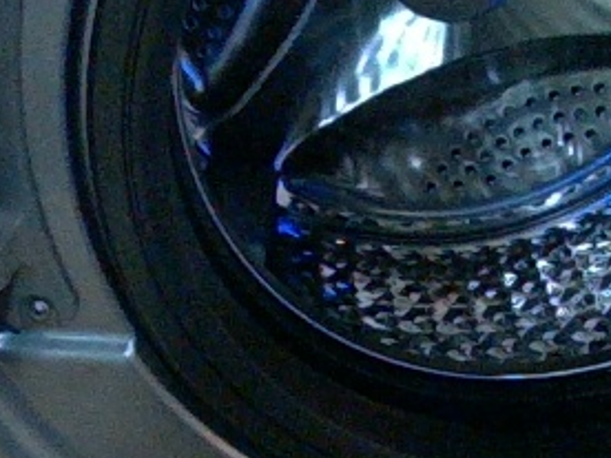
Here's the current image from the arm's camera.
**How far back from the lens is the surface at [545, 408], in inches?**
17.6 in.

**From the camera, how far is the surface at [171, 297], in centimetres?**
34.6 cm.

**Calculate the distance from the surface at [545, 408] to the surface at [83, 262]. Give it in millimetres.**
248 mm.

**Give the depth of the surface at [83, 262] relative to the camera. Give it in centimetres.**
33.4 cm.

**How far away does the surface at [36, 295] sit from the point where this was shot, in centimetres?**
34.0 cm.

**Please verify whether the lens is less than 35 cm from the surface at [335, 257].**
No.

